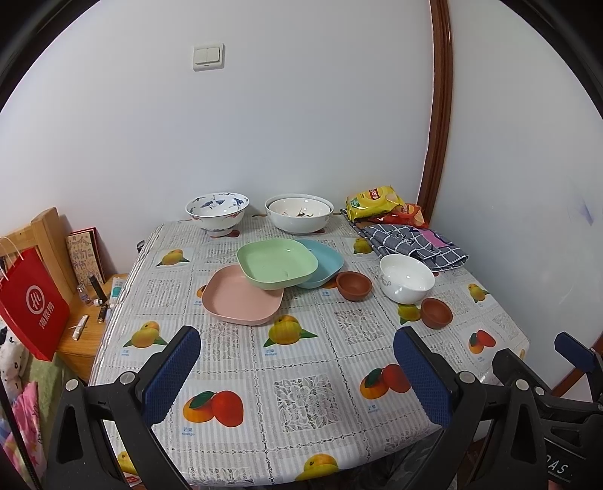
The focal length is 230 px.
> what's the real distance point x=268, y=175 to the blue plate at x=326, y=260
approx 348 millimeters
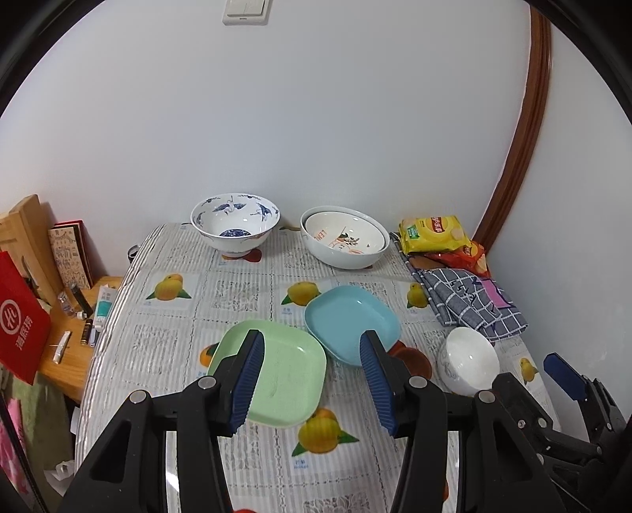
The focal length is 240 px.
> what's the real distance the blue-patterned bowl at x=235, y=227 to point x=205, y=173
approx 147 millimeters
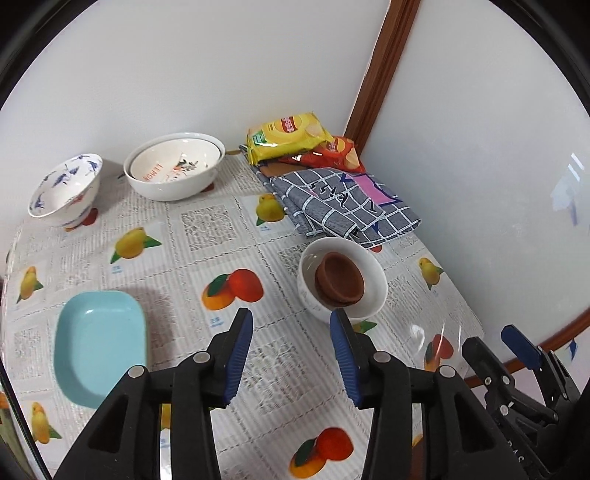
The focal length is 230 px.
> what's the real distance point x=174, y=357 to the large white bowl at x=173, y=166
approx 374 millimeters
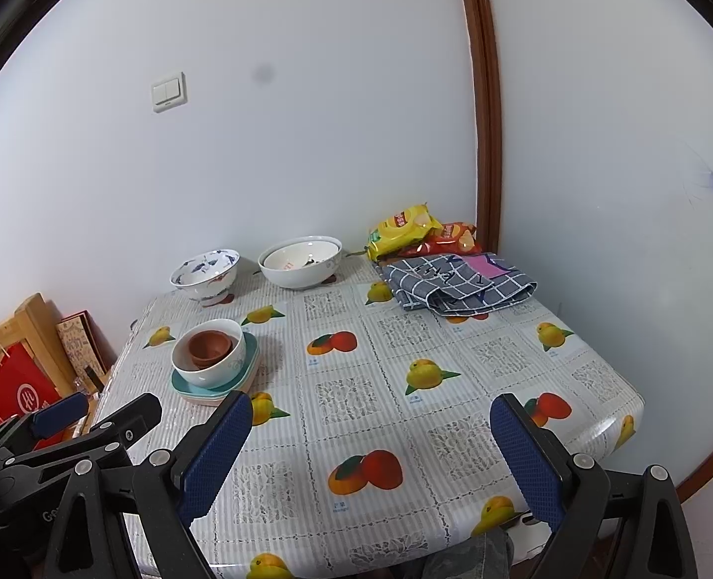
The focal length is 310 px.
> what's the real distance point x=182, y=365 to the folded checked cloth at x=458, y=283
approx 512 millimeters
